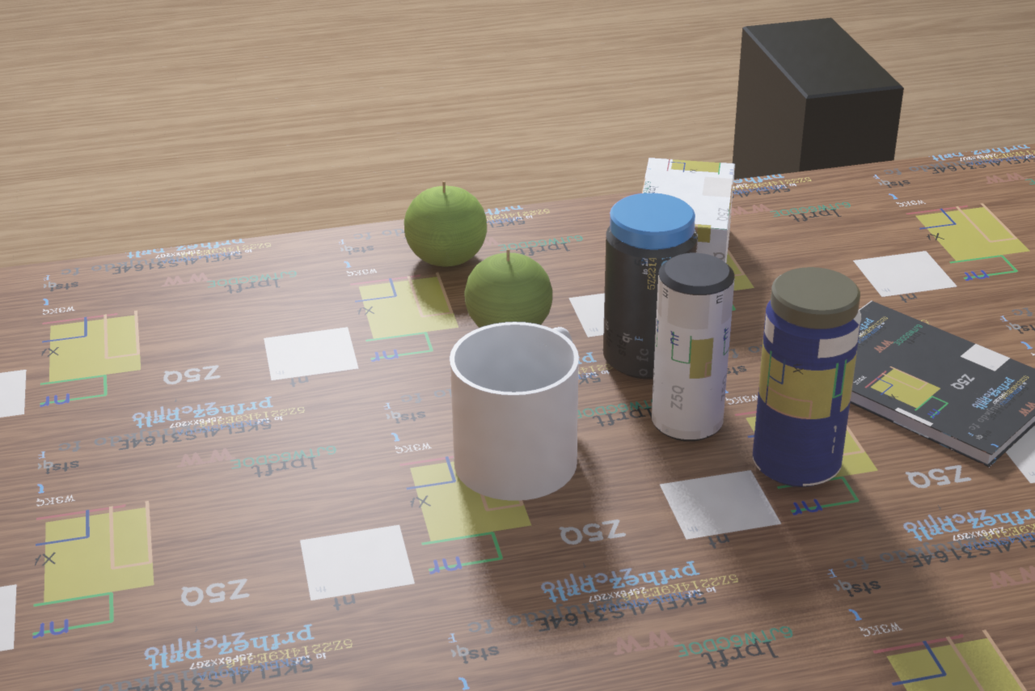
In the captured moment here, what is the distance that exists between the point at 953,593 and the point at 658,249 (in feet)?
1.059

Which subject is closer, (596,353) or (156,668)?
(156,668)

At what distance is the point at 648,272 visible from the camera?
117.0 centimetres

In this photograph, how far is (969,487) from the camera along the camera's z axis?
1117 mm

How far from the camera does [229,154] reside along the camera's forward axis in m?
3.169

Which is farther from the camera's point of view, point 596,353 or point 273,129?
point 273,129

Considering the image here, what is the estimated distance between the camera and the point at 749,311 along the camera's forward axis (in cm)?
130.9

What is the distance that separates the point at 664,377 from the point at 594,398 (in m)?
0.087

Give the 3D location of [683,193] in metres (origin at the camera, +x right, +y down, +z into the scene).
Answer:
(0.140, -0.128, 1.339)

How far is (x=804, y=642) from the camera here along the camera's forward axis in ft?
3.255

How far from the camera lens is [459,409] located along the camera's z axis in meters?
1.092

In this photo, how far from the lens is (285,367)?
1.248 m

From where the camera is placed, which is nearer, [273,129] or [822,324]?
[822,324]

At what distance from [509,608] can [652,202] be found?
343 mm

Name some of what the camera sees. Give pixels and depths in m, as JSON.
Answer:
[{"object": "jar", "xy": [806, 375], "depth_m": 1.059}, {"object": "can", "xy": [691, 345], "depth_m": 1.112}]

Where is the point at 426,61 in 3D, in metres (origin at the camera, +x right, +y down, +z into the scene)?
(-0.203, -0.634, 3.539)

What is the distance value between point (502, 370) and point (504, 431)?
85 mm

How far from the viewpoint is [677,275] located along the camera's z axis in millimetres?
1101
